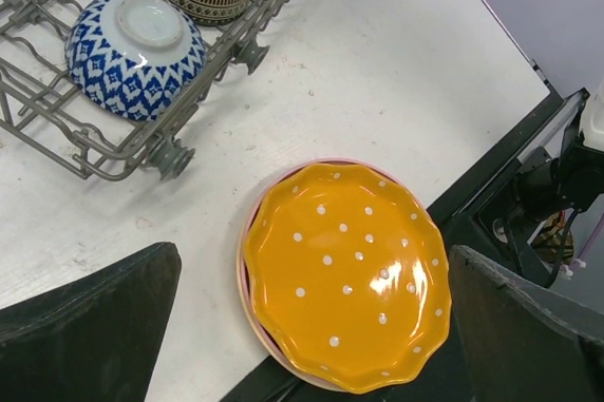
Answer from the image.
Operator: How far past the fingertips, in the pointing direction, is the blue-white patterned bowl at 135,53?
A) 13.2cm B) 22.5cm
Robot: B
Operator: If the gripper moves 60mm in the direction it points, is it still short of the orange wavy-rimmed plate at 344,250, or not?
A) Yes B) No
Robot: A
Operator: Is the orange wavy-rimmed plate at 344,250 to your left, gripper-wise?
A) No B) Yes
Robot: A
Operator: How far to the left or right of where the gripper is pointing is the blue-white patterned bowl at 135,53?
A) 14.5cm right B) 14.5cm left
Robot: B
